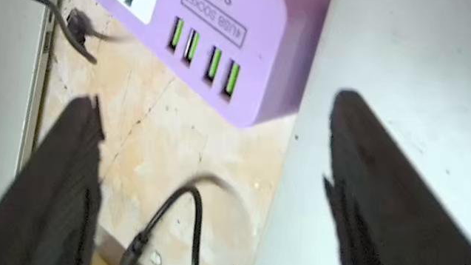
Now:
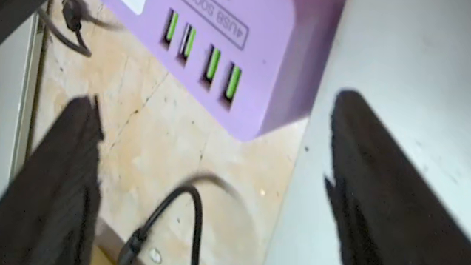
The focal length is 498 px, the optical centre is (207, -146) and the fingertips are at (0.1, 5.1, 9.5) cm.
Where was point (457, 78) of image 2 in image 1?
[420, 63]
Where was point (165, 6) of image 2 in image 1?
[172, 14]
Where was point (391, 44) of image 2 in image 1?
[367, 38]
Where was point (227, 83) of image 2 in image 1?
[227, 79]
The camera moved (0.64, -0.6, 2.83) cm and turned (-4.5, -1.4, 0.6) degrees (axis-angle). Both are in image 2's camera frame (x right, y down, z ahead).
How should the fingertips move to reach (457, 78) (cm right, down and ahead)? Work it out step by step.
Same point in image 1: (420, 63)
Lens distortion: small
With the camera's turn undone = (420, 63) rotated by (4.5, 1.4, -0.6) degrees = (430, 18)
Disparity in y = 18 - 78 = -60 px
Pixels from centre = 18 - (-146) = 164 px
Depth = (focal length · move down - pixels from centre · move ahead) / disparity = (498 · (-0.6) - 164 · 2.83) / (-60) = (-298.8 - 464.12) / (-60) = -762.92 / (-60) = 12.7 cm
Right of the camera ≈ 6.4 cm
Down from the camera ≈ 5.3 cm
Offset = (right, down, depth) - fingertips = (6.4, 5.3, 12.7) - (0.1, 5.1, 9.5) = (6.3, 0.2, 3.2) cm
If I closed now, would that point be between the fingertips? no
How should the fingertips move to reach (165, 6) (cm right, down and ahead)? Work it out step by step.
Same point in image 1: (172, 14)
Lens distortion: small
With the camera's turn undone = (172, 14) rotated by (4.5, 1.4, -0.6) degrees = (186, -28)
Disparity in y = -28 - 6 = -34 px
Pixels from centre = -28 - (-146) = 118 px
Depth = (focal length · move down - pixels from centre · move ahead) / disparity = (498 · (-0.6) - 118 · 2.83) / (-34) = (-298.8 - 333.94) / (-34) = -632.74 / (-34) = 18.6 cm
Right of the camera ≈ -1.5 cm
Down from the camera ≈ 5.3 cm
Offset = (right, down, depth) - fingertips = (-1.5, 5.3, 18.6) - (0.1, 5.1, 9.5) = (-1.6, 0.2, 9.1) cm
If I closed now, would that point be between the fingertips? no
